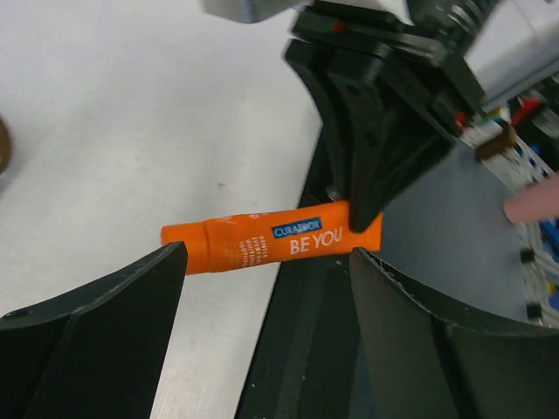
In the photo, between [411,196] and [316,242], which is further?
[411,196]

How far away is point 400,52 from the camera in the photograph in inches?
5.35

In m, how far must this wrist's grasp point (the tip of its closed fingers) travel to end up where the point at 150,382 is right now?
0.065

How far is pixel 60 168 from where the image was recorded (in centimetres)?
35.0

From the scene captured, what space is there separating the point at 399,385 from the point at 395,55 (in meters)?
0.119

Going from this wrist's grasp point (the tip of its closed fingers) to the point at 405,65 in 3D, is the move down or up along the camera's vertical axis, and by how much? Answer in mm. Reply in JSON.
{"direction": "up", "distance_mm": 79}

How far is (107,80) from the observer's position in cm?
41.0

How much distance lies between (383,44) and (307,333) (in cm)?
35.1

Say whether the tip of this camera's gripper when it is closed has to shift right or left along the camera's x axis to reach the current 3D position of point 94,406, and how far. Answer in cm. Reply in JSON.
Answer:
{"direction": "left", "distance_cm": 3.8}

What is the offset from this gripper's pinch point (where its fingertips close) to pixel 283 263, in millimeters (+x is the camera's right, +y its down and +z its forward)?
(12, 46, 286)

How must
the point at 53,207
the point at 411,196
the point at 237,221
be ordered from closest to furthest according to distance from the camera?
the point at 237,221 → the point at 53,207 → the point at 411,196

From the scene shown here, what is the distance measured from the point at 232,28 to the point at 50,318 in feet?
1.876

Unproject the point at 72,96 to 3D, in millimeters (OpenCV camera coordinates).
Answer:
(-232, -132, 383)

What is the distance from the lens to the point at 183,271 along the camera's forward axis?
147 mm

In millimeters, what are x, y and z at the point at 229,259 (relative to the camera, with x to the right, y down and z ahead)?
(-26, 25, 184)

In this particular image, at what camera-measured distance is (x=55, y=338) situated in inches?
2.54

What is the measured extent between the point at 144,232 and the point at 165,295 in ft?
0.864

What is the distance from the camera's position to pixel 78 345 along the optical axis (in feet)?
0.236

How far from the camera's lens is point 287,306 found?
1.363ft

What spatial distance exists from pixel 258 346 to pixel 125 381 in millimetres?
306

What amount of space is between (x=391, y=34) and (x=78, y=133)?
35.4cm

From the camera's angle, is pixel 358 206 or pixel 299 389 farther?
pixel 299 389

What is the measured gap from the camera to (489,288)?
61.8cm

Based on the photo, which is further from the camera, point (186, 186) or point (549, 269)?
point (549, 269)

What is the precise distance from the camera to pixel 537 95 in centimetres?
109.8

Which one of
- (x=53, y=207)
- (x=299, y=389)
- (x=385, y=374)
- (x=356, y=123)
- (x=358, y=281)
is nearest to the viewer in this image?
(x=385, y=374)

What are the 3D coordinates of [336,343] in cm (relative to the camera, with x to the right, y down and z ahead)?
(7.4, 16.2, 42.7)
